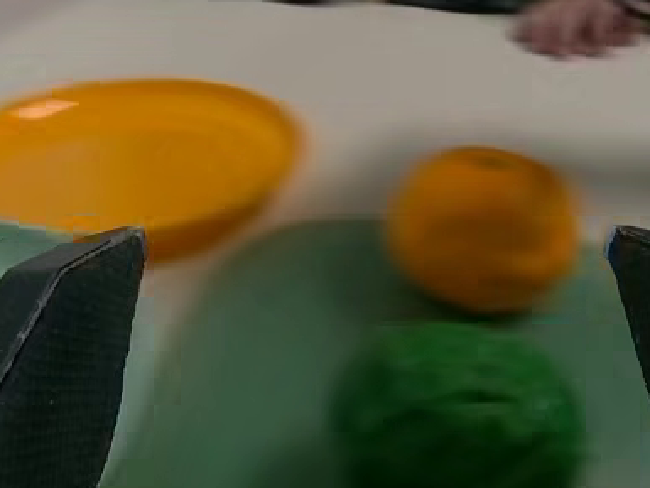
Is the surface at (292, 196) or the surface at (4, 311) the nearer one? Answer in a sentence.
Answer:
Out of the surface at (292, 196) and the surface at (4, 311), closest to the camera is the surface at (4, 311).
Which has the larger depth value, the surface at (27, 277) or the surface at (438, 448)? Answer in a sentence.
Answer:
Between the surface at (27, 277) and the surface at (438, 448), the greater distance from the camera belongs to the surface at (438, 448).
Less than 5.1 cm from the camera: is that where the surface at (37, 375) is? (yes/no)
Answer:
No.
